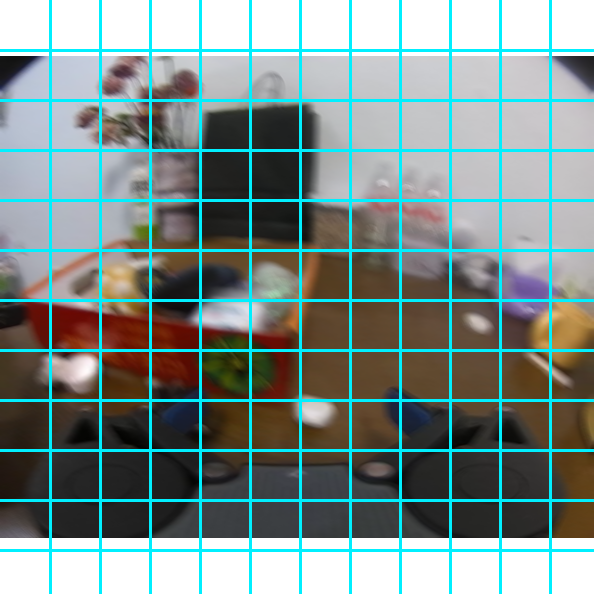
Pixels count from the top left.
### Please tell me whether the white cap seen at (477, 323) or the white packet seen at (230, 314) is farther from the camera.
The white cap is more distant.

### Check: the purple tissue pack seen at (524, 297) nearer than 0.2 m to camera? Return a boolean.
False

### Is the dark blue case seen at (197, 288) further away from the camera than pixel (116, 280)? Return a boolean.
False

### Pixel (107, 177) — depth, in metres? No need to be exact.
The depth is 0.67 m.

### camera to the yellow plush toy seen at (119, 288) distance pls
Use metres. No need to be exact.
Roughly 0.28 m from the viewpoint.

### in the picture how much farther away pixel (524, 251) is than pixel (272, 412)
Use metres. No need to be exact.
Pixel (524, 251) sits 0.17 m further back.

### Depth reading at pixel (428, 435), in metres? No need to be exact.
That's 0.07 m.

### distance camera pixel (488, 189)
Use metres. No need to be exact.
About 0.50 m.

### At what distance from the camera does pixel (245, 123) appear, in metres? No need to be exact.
Roughly 0.46 m.

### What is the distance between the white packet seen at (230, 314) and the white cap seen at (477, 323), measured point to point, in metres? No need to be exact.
Somewhere around 0.34 m.

